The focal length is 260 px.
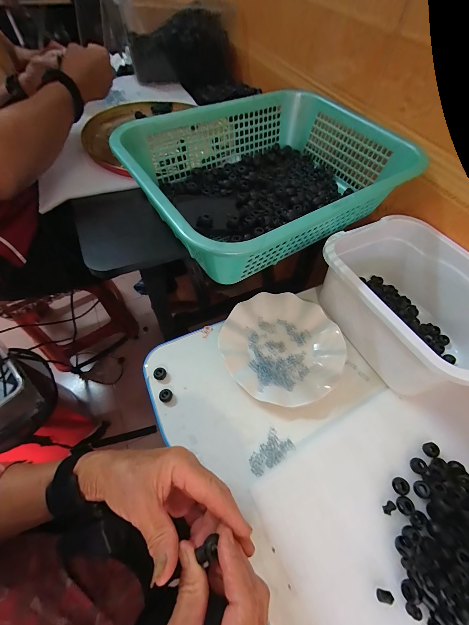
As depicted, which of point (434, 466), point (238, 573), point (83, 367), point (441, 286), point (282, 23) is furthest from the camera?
point (83, 367)

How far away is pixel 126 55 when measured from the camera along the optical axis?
761 millimetres

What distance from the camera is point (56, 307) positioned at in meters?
1.192

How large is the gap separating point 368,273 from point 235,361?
12.40 inches

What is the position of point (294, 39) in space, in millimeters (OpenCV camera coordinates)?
(149, -672, 643)

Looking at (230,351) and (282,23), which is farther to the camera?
(282,23)

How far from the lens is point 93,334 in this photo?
1.008 m

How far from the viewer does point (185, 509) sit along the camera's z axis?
26.5 cm

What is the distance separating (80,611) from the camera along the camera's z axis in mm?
283

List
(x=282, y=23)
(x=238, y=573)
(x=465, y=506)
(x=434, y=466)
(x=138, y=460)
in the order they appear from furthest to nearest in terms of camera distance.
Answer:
(x=282, y=23) > (x=434, y=466) > (x=465, y=506) > (x=138, y=460) > (x=238, y=573)

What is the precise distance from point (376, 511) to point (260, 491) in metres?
0.133

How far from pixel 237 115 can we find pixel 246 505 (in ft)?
1.903

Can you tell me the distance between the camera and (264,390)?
1.196 feet

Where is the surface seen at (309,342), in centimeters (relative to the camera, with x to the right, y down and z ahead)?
(12.2, 4.8, 42.0)

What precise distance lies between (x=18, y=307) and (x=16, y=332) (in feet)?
0.229

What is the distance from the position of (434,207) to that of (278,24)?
559 mm

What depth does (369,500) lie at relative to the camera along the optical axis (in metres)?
0.304

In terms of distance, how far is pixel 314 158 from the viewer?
51.0 cm

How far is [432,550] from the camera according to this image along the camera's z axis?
27.6 cm

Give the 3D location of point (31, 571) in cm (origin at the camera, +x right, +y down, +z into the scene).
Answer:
(-23.3, 29.6, 29.9)

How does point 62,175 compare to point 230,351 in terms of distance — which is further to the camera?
point 62,175

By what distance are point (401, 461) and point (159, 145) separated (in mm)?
568

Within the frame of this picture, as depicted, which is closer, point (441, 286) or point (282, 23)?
point (441, 286)
